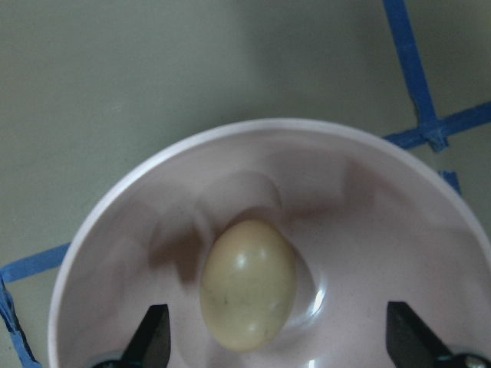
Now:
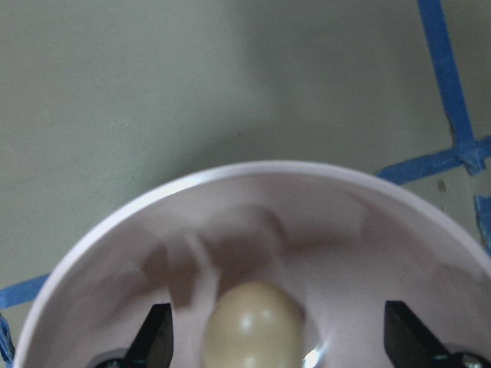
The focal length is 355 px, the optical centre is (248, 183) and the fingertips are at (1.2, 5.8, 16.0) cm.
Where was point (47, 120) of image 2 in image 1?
[46, 108]
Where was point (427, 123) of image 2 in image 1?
[393, 105]
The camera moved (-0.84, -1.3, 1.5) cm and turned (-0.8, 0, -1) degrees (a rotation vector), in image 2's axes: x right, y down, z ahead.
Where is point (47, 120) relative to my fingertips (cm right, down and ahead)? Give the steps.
In image 1: (46, 108)
Lens distortion: small
With the camera's turn undone = (46, 108) rotated by (0.8, 0, 1) degrees = (47, 99)
Shift in y = 99 − 120 = -21 px
Pixels from centre = 99 − 183 = -84 px
Depth = (focal length × move down − pixels from centre × move ahead) / shift = (355 × (-1.3) − (-84) × 1.5) / (-21) = (-461.5 − (-126)) / (-21) = -335.5 / (-21) = 16.0 cm
Right of the camera = (x − centre x) × depth / focal length = (47 − 248) × 16.0 / 355 = -9.1 cm
Down from the camera = (y − centre y) × depth / focal length = (120 − 183) × 16.0 / 355 = -2.8 cm
From the fingertips = (right, down, depth) − fingertips = (-9.1, -2.8, 16.0) − (1.2, 5.8, 16.0) = (-10.3, -8.6, 0.0) cm
Is that point where the fingertips would close? no
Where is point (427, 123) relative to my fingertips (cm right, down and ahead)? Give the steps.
In image 1: (393, 105)
Lens distortion: small
With the camera's turn undone = (393, 105) rotated by (0.8, 0, 1) degrees = (395, 102)
Shift in x = 395 − 427 = -32 px
Pixels from centre = 395 − 248 = 147 px
Depth = (focal length × move right − pixels from centre × move ahead) / shift = (355 × (-0.84) − 147 × 1.5) / (-32) = (-298.2 − 220.5) / (-32) = -518.7 / (-32) = 16.2 cm
Right of the camera = (x − centre x) × depth / focal length = (427 − 248) × 16.2 / 355 = 8.2 cm
Down from the camera = (y − centre y) × depth / focal length = (123 − 183) × 16.2 / 355 = -2.7 cm
From the fingertips = (right, down, depth) − fingertips = (8.2, -2.7, 16.2) − (1.2, 5.8, 16.0) = (7.0, -8.5, 0.2) cm
Is that point where the fingertips would close? no
